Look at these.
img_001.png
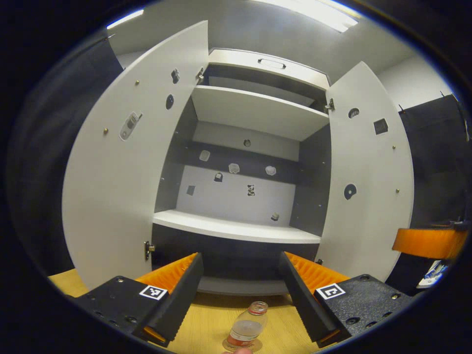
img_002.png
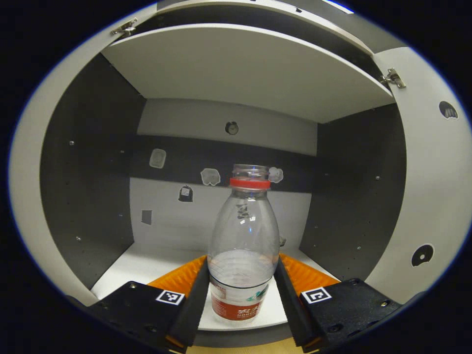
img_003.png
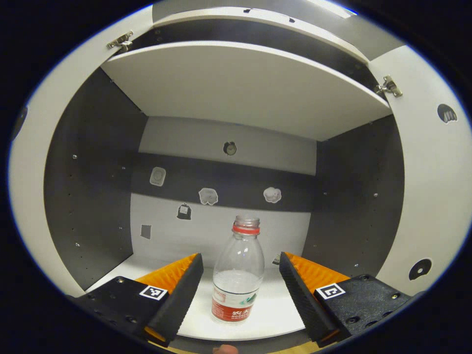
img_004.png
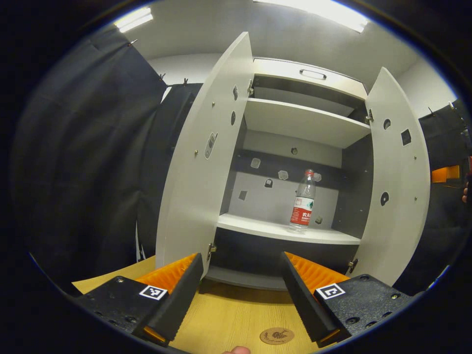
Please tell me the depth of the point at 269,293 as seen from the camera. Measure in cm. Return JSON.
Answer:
{"result_cm": 45.5}
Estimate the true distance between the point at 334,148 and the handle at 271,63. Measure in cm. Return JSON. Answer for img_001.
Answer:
{"result_cm": 45.6}
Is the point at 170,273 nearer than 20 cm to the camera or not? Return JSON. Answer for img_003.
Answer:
{"result": true}
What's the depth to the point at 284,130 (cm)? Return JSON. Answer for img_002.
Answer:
{"result_cm": 38.9}
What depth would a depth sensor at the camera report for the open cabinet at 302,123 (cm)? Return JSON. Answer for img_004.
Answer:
{"result_cm": 53.9}
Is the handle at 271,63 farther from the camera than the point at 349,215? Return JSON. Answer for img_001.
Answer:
{"result": true}
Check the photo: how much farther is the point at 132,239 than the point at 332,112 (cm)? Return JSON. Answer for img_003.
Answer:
{"result_cm": 9.3}
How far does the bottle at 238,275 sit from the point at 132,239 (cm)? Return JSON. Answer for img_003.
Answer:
{"result_cm": 35.0}
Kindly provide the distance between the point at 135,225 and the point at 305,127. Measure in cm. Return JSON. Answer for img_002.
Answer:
{"result_cm": 56.3}
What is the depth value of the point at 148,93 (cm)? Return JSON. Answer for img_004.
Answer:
{"result_cm": 82.8}
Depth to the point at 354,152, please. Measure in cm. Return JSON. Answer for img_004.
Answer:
{"result_cm": 53.4}
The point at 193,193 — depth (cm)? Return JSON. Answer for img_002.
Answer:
{"result_cm": 36.4}
